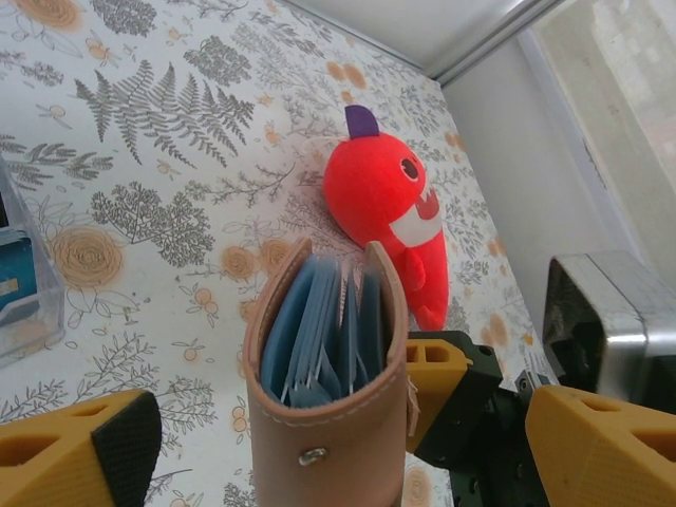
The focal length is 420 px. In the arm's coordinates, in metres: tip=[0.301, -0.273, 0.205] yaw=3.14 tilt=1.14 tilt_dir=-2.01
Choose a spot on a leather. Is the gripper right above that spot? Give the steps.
Leather: pixel (360, 428)
Spot straight below the gripper: (99, 458)
Gap right in the picture ~ 0.000 m
Gap up in the picture ~ -0.004 m
Picture right, in the arm's axes = (cos(yaw), sin(yaw)) = (cos(3.14), sin(3.14)) = (-1.000, 0.002)
Picture up, in the arm's axes = (-sin(yaw), cos(yaw)) = (-0.002, -1.000)
Move = gap right * picture right + gap up * picture up = 0.000 * (-1.000, 0.002) + (-0.004) * (-0.002, -1.000) = (0.000, 0.004) m
Goal = tip + move = (0.301, -0.273) + (0.000, 0.004) = (0.301, -0.269) m
Length of the move = sqrt(0.000**2 + 0.004**2) = 0.004 m
Lined up (within 0.02 m)? 0.004 < 0.02, so yes
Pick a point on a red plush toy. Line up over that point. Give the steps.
Red plush toy: pixel (381, 198)
Spot straight below the gripper: (99, 458)
Gap right in the picture ~ 0.149 m
Gap up in the picture ~ 0.200 m
Picture right, in the arm's axes = (cos(yaw), sin(yaw)) = (cos(3.14), sin(3.14)) = (-1.000, 0.002)
Picture up, in the arm's axes = (-sin(yaw), cos(yaw)) = (-0.002, -1.000)
Move = gap right * picture right + gap up * picture up = 0.149 * (-1.000, 0.002) + 0.200 * (-0.002, -1.000) = (-0.149, -0.200) m
Goal = tip + move = (0.301, -0.273) + (-0.149, -0.200) = (0.152, -0.473) m
Length of the move = sqrt((-0.149)**2 + (-0.200)**2) = 0.249 m
Lined up already (within 0.02 m)? 0.249 >= 0.02, so no
